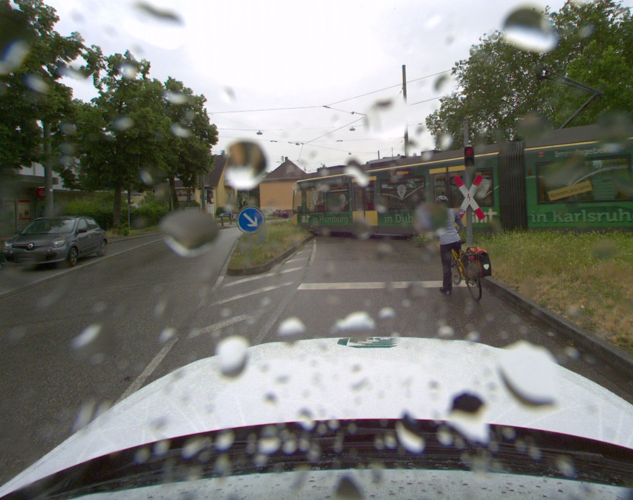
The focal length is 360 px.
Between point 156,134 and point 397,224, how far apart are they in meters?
16.6

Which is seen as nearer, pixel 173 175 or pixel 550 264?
pixel 550 264

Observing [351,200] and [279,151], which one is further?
[351,200]

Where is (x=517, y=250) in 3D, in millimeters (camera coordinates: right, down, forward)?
(4184, 32, 6980)

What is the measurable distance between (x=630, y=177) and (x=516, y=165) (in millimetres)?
2878

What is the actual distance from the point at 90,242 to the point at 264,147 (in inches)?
318

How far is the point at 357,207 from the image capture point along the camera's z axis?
54.0 ft

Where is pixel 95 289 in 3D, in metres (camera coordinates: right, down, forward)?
(-4.57, 0.74, 8.41)

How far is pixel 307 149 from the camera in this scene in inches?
352

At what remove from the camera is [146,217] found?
3572 cm

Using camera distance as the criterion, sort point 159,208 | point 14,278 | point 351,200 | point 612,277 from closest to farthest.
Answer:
1. point 612,277
2. point 14,278
3. point 351,200
4. point 159,208

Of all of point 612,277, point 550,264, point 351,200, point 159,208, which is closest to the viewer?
point 612,277

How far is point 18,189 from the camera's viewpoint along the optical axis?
2426 cm

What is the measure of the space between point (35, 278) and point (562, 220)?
14.5 m

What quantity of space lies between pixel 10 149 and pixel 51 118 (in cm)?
223

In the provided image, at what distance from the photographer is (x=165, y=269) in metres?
10.3

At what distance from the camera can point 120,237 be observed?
23538 millimetres

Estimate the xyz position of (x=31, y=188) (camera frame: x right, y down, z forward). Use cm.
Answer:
(-1789, -407, 2499)

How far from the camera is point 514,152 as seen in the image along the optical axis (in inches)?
401

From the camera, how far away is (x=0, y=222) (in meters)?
23.5

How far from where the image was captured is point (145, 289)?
7.92 m

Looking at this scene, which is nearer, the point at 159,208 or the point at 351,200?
the point at 351,200

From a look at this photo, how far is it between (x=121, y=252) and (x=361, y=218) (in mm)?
9897
